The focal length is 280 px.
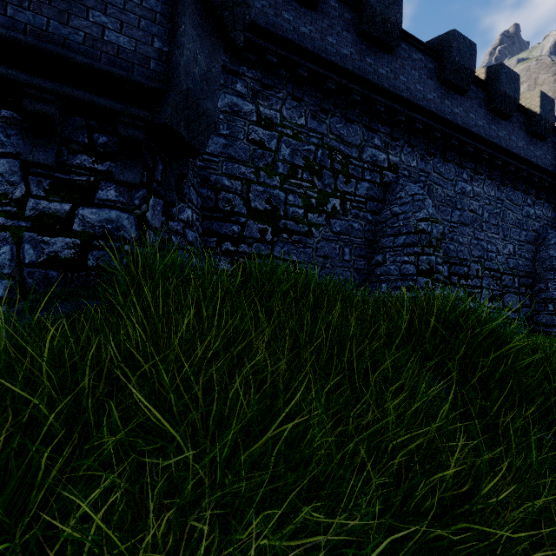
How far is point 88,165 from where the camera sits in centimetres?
388

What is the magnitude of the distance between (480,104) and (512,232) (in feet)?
19.4

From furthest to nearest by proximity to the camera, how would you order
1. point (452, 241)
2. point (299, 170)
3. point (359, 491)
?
point (452, 241)
point (299, 170)
point (359, 491)

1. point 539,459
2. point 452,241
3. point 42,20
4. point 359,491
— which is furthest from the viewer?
point 452,241

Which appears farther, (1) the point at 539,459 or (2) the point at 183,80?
(2) the point at 183,80

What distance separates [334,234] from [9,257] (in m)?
7.59

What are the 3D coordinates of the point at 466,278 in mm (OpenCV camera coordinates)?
(7891, 18, 11609)

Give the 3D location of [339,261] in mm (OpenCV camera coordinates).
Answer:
(1978, -547, 8977)

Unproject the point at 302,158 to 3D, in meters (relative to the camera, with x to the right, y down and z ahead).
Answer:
(0.76, -3.67, 8.55)

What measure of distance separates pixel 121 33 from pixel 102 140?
137cm

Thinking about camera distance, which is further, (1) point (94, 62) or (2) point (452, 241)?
(2) point (452, 241)

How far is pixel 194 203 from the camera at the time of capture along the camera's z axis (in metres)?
6.34

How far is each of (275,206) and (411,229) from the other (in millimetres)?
4431

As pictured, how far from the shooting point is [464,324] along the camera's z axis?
11.2ft

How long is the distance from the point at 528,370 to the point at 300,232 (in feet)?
20.6

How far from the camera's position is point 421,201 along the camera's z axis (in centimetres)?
920

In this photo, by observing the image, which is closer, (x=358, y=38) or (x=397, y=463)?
(x=397, y=463)

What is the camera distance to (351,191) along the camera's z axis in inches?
365

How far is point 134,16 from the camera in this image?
3.74 meters

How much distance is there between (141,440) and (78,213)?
3.56 m

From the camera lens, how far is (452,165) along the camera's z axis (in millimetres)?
11461

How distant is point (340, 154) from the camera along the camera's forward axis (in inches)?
360

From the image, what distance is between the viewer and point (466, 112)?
11.2m
